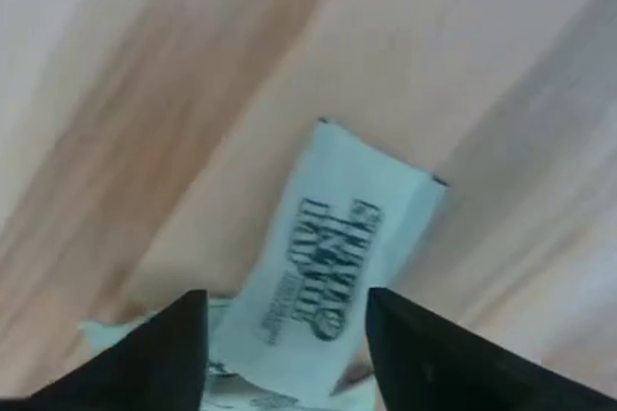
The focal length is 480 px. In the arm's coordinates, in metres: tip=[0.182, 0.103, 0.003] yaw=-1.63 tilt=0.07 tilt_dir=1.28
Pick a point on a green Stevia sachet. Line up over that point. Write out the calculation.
Green Stevia sachet: pixel (327, 276)
Spot straight below the gripper: (292, 299)
Offset right in the picture ≈ 0.009 m
Offset up in the picture ≈ 0.006 m
Picture right, in the arm's axes = (cos(yaw), sin(yaw)) = (cos(-1.63), sin(-1.63)) = (-0.059, -0.998)
Picture up, in the arm's axes = (-sin(yaw), cos(yaw)) = (0.998, -0.059)
Move = offset right × picture right + offset up × picture up = 0.009 × (-0.059, -0.998) + 0.006 × (0.998, -0.059) = (0.005, -0.009) m
New position = tip + move = (0.182, 0.103) + (0.005, -0.009) = (0.187, 0.094) m
Length of the move = √(0.005² + (-0.009)²) = 0.010 m
Lined up before moving (within 0.02 m)? 0.010 < 0.02, so yes
